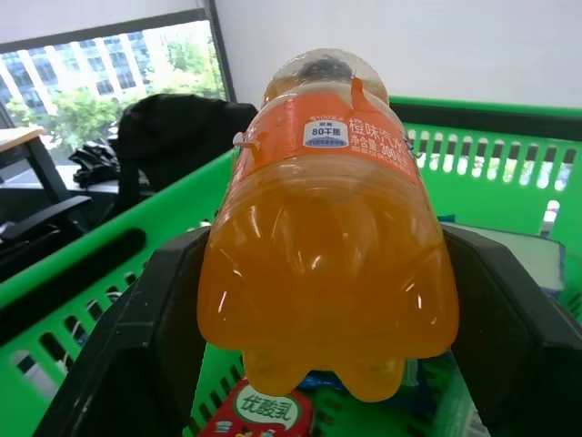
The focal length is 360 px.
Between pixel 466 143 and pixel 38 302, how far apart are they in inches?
12.83

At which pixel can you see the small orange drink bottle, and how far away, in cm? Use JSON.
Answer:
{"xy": [327, 246], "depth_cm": 7.2}

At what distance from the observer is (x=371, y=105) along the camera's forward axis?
4.37 inches

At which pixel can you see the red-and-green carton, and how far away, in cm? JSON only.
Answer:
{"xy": [259, 414], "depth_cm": 25.7}

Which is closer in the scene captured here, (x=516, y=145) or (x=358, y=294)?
(x=358, y=294)

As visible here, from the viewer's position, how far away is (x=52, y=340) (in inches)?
7.65

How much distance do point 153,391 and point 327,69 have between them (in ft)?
0.376

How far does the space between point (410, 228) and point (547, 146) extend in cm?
26.9

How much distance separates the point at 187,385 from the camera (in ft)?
0.240

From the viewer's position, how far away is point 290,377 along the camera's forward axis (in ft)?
0.277

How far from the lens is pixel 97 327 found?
0.064 m

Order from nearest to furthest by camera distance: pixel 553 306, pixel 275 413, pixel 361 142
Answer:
pixel 553 306
pixel 361 142
pixel 275 413

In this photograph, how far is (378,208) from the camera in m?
0.076

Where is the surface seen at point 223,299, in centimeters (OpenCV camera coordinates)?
(-1.5, 1.7, 7.8)

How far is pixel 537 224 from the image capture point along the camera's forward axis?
298 millimetres

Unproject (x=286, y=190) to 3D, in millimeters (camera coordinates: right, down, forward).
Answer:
(-1, -6, 78)

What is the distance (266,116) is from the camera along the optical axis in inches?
4.47

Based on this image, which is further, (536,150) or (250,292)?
(536,150)

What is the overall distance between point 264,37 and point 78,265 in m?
0.772
